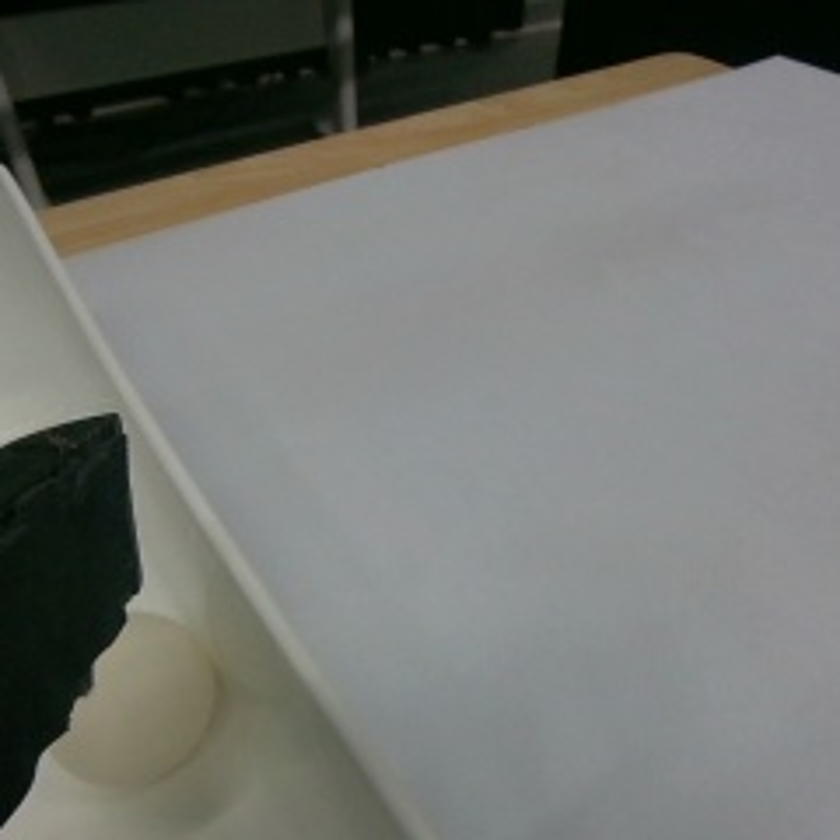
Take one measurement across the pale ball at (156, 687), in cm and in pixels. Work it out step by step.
Physical size ≈ 4.2 cm
Edge pixels: (105, 787), (186, 632)
Size in the image = √((186 - 105)² + (787 - 632)²) = 175 px
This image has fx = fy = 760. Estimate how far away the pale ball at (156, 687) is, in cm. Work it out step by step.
Depth = focal length · physical size / size in the image = 760 · 4.2 / 175 = 18.2 cm
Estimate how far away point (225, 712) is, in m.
0.195
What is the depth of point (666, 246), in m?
0.398
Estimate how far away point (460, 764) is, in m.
0.198
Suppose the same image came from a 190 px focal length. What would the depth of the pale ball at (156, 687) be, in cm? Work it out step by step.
Depth = focal length · physical size / size in the image = 190 · 4.2 / 175 = 4.6 cm
